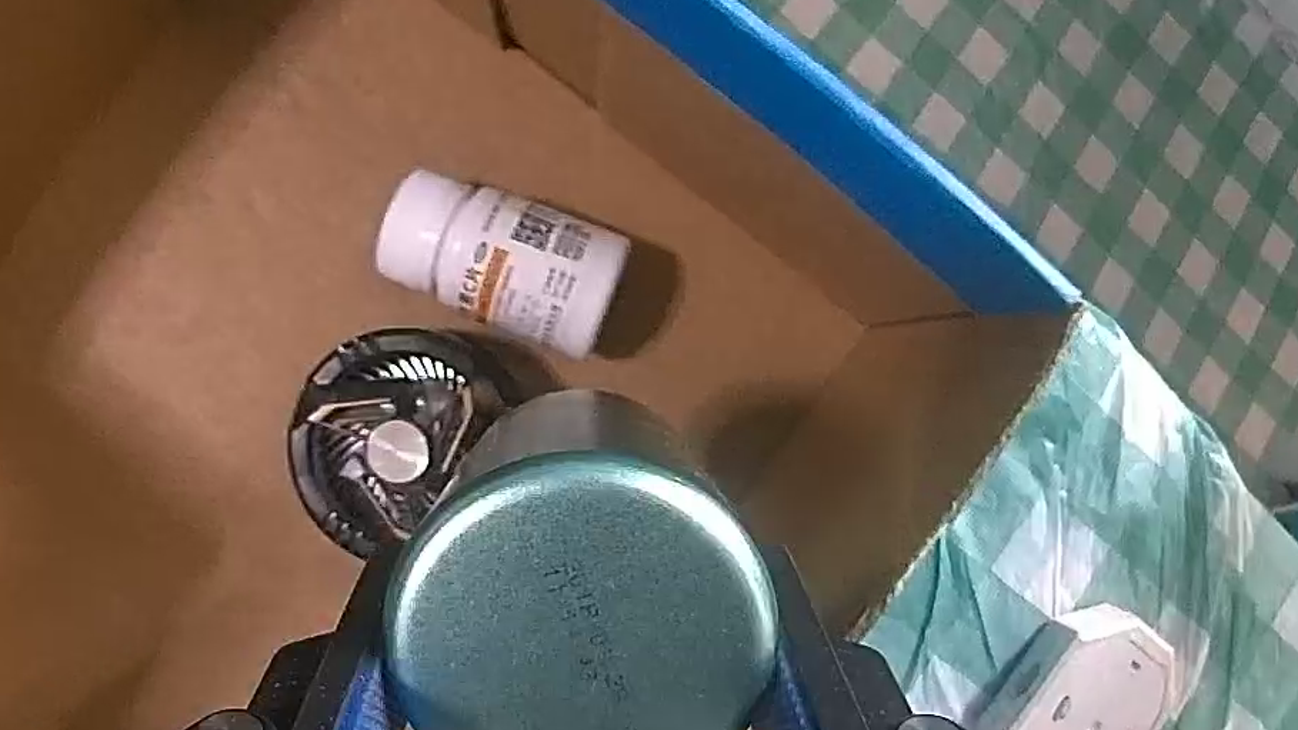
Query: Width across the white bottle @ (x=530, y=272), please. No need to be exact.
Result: 31 mm
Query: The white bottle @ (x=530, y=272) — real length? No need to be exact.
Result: 57 mm
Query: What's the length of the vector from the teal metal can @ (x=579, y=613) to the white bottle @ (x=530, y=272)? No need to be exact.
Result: 122 mm
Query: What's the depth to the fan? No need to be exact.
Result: 206 mm
